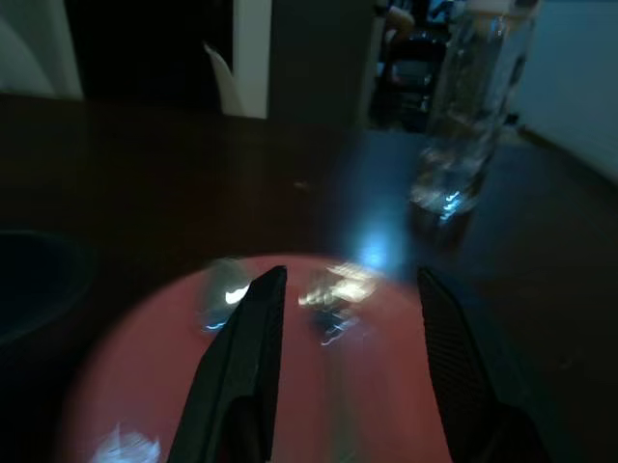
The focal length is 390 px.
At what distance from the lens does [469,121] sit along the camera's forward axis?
0.367 metres

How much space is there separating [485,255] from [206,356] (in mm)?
321

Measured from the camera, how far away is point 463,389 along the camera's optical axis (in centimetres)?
7.5

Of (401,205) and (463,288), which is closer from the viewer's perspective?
(463,288)

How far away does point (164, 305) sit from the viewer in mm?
226

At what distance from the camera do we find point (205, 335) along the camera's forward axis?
0.215 m

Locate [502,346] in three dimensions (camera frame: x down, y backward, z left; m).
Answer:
(0.023, -0.072, -0.036)

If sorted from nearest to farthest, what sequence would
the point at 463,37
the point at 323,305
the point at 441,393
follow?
the point at 441,393 < the point at 323,305 < the point at 463,37

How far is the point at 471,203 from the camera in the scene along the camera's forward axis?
421 mm

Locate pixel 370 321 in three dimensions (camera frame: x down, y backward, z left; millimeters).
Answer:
(58, -236, -37)

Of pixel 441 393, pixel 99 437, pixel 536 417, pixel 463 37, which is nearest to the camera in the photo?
pixel 536 417

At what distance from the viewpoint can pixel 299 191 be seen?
420mm

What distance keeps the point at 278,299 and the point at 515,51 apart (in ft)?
1.131

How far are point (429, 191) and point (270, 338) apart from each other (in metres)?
0.365

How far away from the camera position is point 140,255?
0.974ft

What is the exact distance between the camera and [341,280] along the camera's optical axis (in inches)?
10.41

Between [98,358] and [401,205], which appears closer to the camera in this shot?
[98,358]

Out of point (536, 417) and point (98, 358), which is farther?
point (98, 358)

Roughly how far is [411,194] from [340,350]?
25.8cm

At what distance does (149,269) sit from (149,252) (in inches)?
0.92

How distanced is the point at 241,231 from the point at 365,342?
161 mm

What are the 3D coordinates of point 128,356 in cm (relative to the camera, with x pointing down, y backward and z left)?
(6.6, -19.6, 9.0)

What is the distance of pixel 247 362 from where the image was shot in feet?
0.234
